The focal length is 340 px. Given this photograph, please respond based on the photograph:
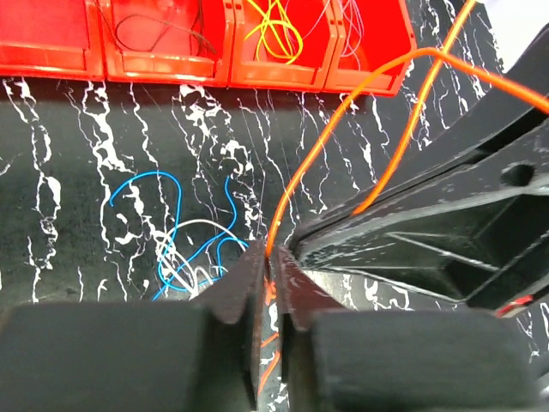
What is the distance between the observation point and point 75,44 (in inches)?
13.23

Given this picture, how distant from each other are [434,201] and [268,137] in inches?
12.19

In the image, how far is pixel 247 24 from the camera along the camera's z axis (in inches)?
16.48

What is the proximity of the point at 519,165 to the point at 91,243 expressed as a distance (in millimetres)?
328

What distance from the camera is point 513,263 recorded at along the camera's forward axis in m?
0.126

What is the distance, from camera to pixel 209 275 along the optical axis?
34.7cm

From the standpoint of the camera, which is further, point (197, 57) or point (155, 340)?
point (197, 57)

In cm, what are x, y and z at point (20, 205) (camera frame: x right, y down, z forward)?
(-22.9, -0.3, 29.6)

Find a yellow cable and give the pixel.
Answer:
(274,33)

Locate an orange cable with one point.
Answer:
[322,138]

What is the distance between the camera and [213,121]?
1.254 ft

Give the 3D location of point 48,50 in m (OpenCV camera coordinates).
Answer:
(-0.197, -0.138, 0.287)

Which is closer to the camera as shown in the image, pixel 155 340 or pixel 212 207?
pixel 155 340

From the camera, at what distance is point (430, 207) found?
114mm

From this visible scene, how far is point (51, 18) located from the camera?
0.332 meters

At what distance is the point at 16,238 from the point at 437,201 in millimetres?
334

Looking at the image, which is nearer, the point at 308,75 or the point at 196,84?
the point at 196,84

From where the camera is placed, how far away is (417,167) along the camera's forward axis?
126 mm

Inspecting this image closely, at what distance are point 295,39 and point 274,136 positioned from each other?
13.1 cm
